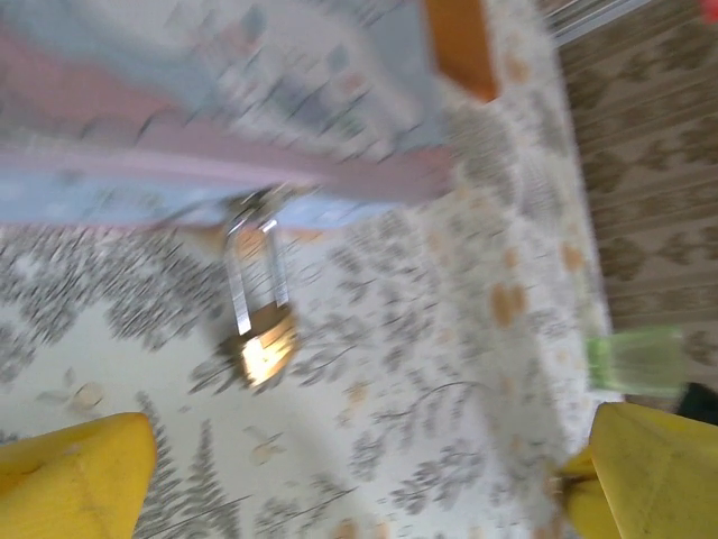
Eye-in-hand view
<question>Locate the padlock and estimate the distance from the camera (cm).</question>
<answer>259,339, 17 centimeters</answer>
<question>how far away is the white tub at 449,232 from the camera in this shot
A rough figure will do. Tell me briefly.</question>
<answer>I don't see a white tub.</answer>
